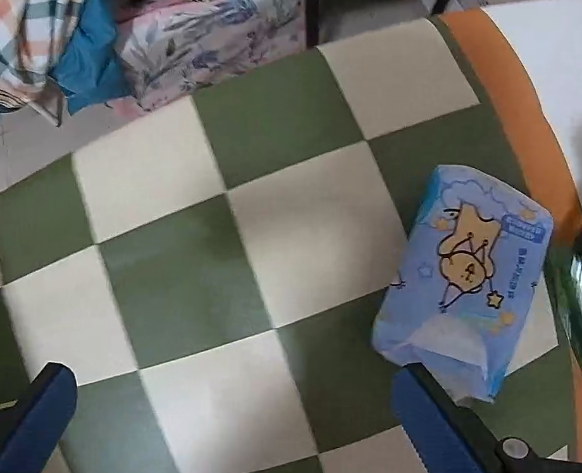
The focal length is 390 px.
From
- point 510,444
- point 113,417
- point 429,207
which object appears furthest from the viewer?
point 113,417

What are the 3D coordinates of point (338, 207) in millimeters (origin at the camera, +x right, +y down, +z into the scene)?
(24, -15, 194)

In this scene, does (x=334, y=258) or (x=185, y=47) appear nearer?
(x=334, y=258)

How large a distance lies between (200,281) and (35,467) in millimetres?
131

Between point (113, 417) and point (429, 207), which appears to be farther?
point (113, 417)

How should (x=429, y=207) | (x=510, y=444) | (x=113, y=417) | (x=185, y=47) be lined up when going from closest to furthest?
1. (x=510, y=444)
2. (x=429, y=207)
3. (x=113, y=417)
4. (x=185, y=47)

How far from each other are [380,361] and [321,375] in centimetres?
3.1

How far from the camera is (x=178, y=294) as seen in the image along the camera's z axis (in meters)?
0.191

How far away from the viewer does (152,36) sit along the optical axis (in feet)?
1.985

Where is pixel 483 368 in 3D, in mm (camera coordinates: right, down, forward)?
(91, 58, 156)

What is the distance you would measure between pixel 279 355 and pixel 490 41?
22.9cm

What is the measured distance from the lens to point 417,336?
157 mm

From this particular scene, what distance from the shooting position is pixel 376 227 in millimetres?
193

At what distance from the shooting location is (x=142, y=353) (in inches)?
7.42

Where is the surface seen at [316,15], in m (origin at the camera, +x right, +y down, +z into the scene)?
(0.063, -0.425, 0.663)

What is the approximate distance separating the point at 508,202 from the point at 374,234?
0.070 m

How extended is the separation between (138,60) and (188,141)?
0.575 metres

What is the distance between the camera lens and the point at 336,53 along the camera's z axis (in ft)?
0.663

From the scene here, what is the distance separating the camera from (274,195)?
19.5 cm

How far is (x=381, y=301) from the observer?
0.190 m

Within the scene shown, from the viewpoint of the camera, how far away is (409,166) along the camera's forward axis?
0.641 feet

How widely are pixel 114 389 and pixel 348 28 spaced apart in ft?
3.297

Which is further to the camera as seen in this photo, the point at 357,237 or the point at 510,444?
the point at 357,237
